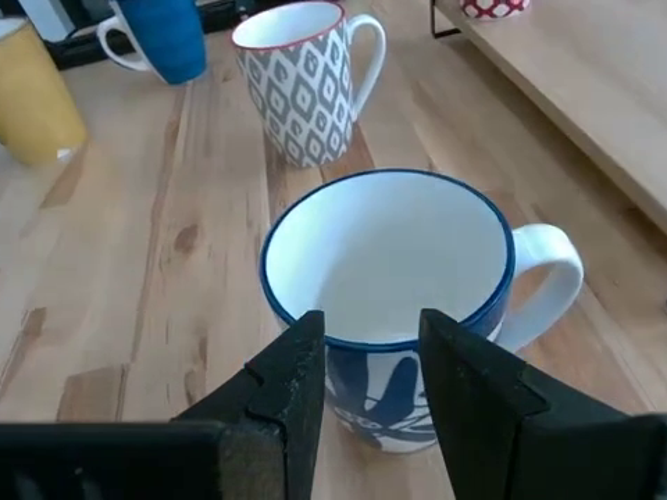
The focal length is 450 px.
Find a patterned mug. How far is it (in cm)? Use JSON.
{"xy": [393, 245], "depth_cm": 18.7}
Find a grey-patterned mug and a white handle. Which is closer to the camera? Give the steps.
Grey-patterned mug: at (300, 125), depth ≈ 33.9 cm
White handle: at (544, 247), depth ≈ 15.2 cm
Compare the depths: 15.2 < 33.9
Closer: white handle
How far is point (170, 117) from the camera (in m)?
0.486
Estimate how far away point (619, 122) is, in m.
0.274
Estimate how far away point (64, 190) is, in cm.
41.9
